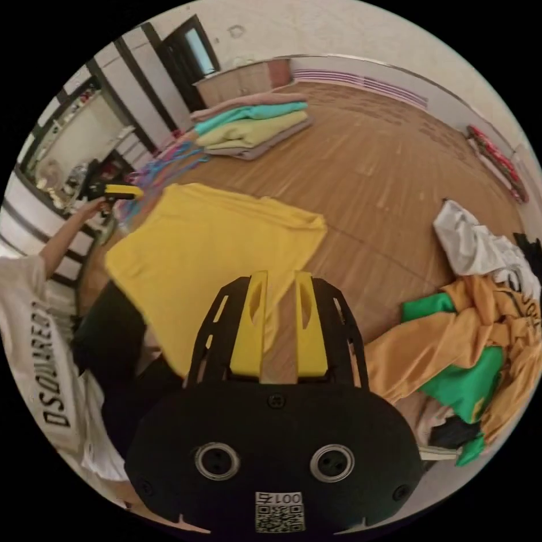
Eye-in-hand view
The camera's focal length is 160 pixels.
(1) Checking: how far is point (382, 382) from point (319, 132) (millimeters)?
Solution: Somewhere around 655 millimeters.
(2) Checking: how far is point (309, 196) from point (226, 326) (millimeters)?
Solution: Somewhere around 309 millimeters.
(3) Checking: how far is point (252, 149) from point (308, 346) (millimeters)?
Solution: Somewhere around 471 millimeters.
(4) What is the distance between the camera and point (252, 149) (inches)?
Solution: It's roughly 14.3 inches from the lens.
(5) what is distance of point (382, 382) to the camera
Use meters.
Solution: Estimated at 0.143 meters.
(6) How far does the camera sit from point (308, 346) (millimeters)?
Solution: Its depth is about 67 millimeters.
